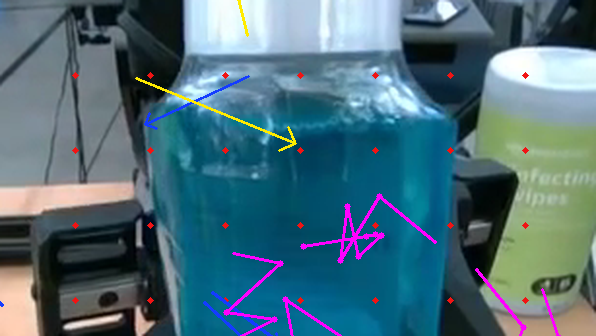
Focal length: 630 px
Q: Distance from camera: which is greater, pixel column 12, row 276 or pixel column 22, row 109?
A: Pixel column 22, row 109.
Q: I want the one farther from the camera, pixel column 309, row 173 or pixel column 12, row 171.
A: Pixel column 12, row 171.
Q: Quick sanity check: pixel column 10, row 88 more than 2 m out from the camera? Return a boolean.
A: True
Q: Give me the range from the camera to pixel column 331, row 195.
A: 0.07 m.
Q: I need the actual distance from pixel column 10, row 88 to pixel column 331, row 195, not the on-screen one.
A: 4.03 m.
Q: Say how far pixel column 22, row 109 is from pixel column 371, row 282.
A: 3.63 m.
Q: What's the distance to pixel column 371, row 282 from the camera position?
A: 0.07 m.
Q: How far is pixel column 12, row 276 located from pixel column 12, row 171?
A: 2.28 m.
